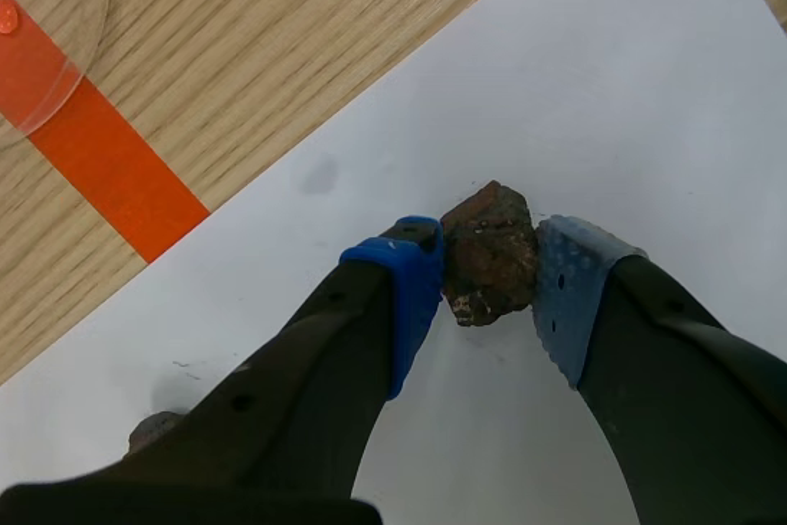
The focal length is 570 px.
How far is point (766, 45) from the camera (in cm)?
11.2
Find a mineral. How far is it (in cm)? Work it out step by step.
Location: (491, 249)
Edges: (445, 254), (538, 252)
Span in pixels = sqrt((538 - 445)^2 + (254 - 252)^2) = 93 px
True span: about 2.1 cm
Depth = focal length * true span / span in pixels = 570 * 2.1 / 93 = 12.9 cm
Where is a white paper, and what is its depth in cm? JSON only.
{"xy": [708, 110], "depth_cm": 11.6}
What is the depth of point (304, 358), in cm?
8.4
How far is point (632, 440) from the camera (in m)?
0.102
